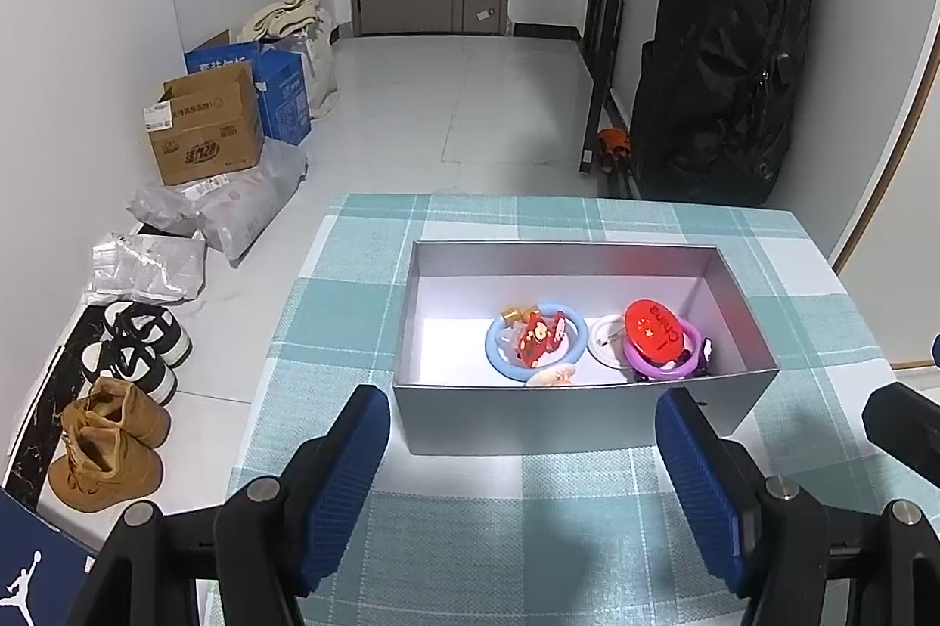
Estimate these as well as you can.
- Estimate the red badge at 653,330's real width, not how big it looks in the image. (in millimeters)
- 42 mm.
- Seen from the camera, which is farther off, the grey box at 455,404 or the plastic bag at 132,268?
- The plastic bag.
